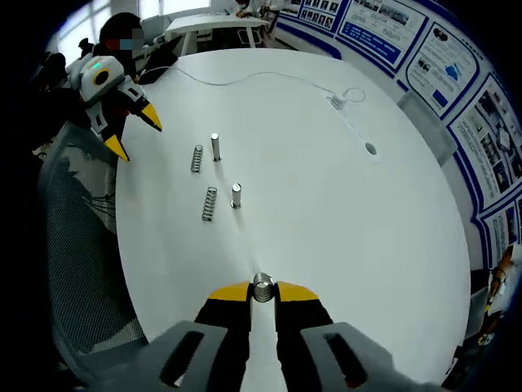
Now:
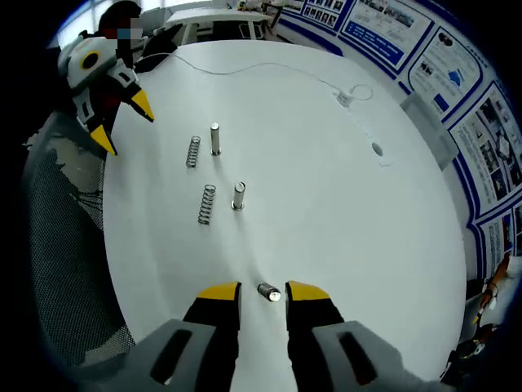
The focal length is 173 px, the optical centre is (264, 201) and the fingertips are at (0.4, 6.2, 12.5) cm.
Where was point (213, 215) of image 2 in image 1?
[215, 213]
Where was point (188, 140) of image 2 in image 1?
[192, 148]
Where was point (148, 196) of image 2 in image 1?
[157, 198]
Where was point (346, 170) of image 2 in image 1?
[339, 171]
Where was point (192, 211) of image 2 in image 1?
[196, 210]
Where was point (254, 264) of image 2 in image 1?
[254, 259]
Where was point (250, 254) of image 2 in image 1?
[250, 249]
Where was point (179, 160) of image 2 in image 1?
[184, 166]
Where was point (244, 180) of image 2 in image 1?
[241, 181]
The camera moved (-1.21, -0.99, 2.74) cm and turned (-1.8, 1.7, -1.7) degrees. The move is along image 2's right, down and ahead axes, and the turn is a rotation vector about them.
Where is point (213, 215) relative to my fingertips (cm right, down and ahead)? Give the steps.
Same point in image 1: (215, 213)
Lens distortion: small
Corrected for the turn = (215, 213) rotated by (1.8, -1.7, 1.7) degrees = (209, 206)
Shift in y = 206 - 215 = -9 px, too small to triangulate
Estimated depth ≈ 22.5 cm
Right of the camera ≈ -6.9 cm
Down from the camera ≈ 1.9 cm
Offset = (right, down, depth) - fingertips = (-6.9, 1.9, 22.5) - (0.4, 6.2, 12.5) = (-7.3, -4.3, 10.0) cm
Between the fingers? no
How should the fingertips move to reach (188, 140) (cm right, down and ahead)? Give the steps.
Same point in image 1: (192, 148)
Lens distortion: too large to triangulate
Estimated depth ≈ 25.9 cm
Right of the camera ≈ -12.8 cm
Down from the camera ≈ -10.3 cm
Offset = (right, down, depth) - fingertips = (-12.8, -10.3, 25.9) - (0.4, 6.2, 12.5) = (-13.2, -16.5, 13.4) cm
Between the fingers? no
